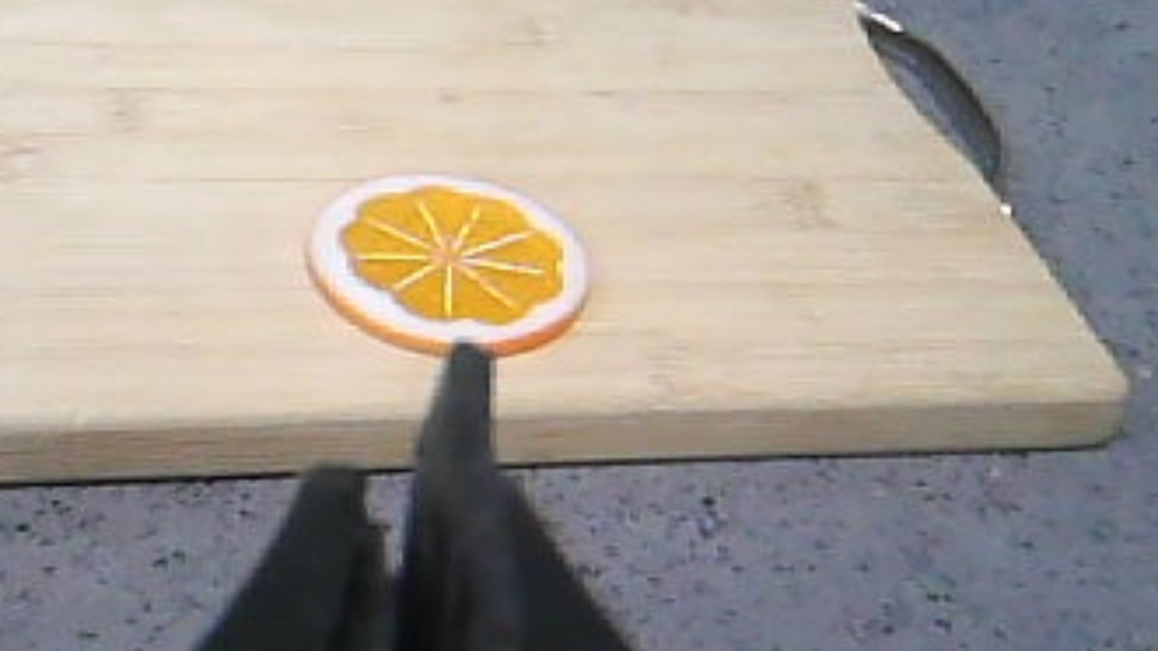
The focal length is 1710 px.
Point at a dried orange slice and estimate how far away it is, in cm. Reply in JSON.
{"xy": [435, 264], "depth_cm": 34.9}
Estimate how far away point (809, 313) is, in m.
0.36
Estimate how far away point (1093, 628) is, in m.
0.32
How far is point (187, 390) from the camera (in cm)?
31.8
